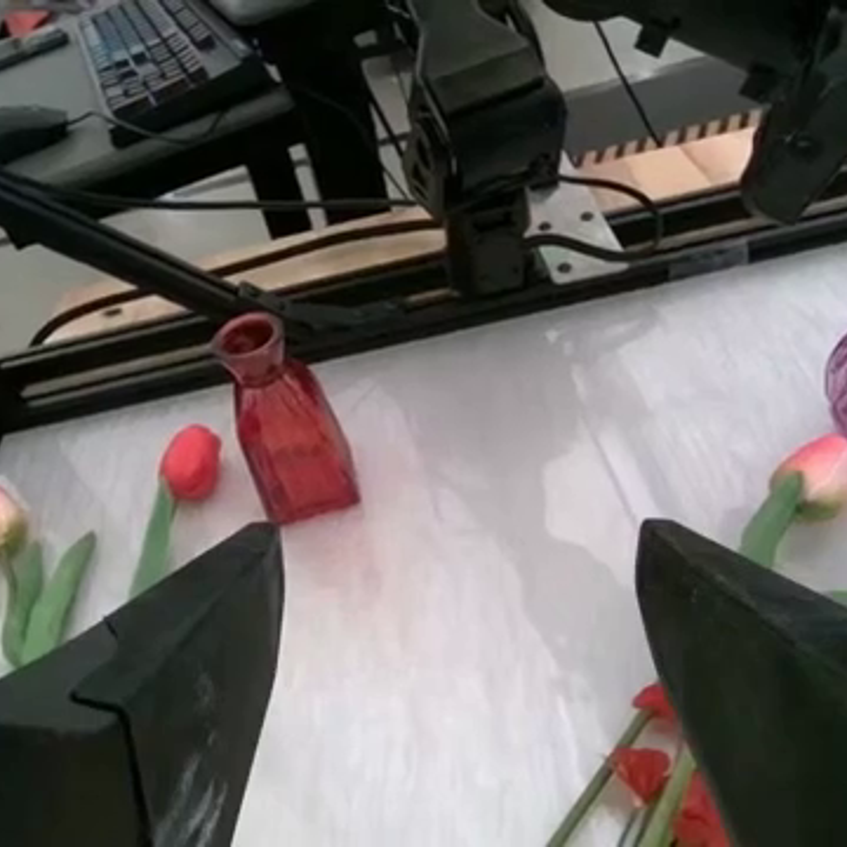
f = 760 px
For my lab report, what is the width of the red vase at (295, 445)? Answer in a sentence.
=> The red vase at (295, 445) has a width of 5 centimetres.
Where along the depth axis is the red tulip at (189, 459), counting from the camera? Answer in a sentence.
=> Relative to the camera, the red tulip at (189, 459) sits at a depth of 44 centimetres.
What distance separates the green stem at (645, 716) from the camera? Answer in a sentence.
=> The green stem at (645, 716) appears at a camera distance of 31 centimetres.
Depth of the red vase at (295, 445) from the viewer? Answer in a sentence.
=> Relative to the camera, the red vase at (295, 445) sits at a depth of 39 centimetres.
